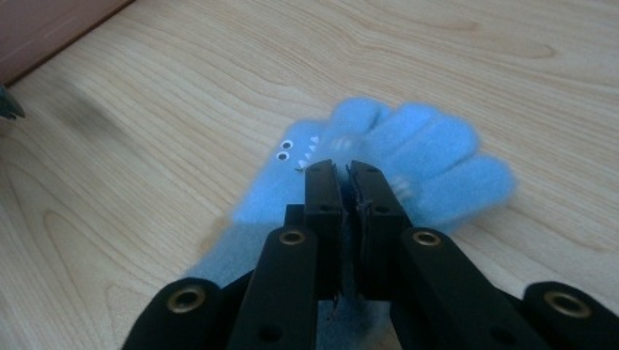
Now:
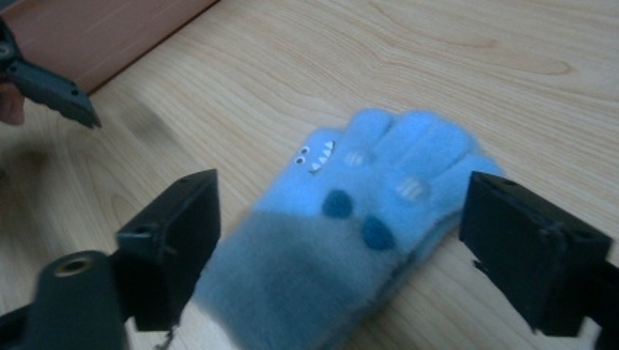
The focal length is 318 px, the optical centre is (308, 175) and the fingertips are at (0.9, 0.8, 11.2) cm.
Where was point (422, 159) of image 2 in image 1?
[419, 156]
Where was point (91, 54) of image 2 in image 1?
[5, 36]
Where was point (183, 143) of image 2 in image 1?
[133, 144]
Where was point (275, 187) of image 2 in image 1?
[256, 189]
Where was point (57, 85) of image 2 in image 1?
out of view
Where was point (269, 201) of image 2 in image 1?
[250, 206]
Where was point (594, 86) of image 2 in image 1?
[580, 70]
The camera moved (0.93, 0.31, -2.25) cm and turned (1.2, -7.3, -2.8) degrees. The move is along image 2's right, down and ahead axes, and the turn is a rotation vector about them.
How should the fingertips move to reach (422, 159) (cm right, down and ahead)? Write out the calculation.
Match in image 1: (419, 156)
Lens distortion: small
Corrected for the turn = (419, 156) rotated by (-1.2, 7.3, 2.8) degrees = (467, 169)
Parallax in x = 467 - 422 = 45 px
Pixels from centre = 467 - 308 = 159 px
Depth = (focal length × move right - pixels from centre × move ahead) / parallax = (318 × 0.93 - 159 × (-2.25)) / 45 = (295.74 - (-357.75)) / 45 = 653.49 / 45 = 14.5 cm
Right of the camera = (x - centre x) × depth / focal length = (422 - 308) × 14.5 / 318 = 5.2 cm
Down from the camera = (y - centre y) × depth / focal length = (159 - 175) × 14.5 / 318 = -0.7 cm
Offset = (right, down, depth) - fingertips = (5.2, -0.7, 14.5) - (0.9, 0.8, 11.2) = (4.3, -1.5, 3.3) cm
Would closing now pinch that exact spot? no
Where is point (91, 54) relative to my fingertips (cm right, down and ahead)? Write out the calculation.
Match in image 1: (5, 36)
Lens distortion: small, but there's too little parallax to triangulate reliably
Depth ≈ 24.1 cm
Right of the camera ≈ -16.6 cm
Down from the camera ≈ -9.3 cm
Offset = (right, down, depth) - fingertips = (-16.6, -9.3, 24.1) - (0.9, 0.8, 11.2) = (-17.5, -10.1, 12.9) cm
Would closing now pinch that exact spot? no
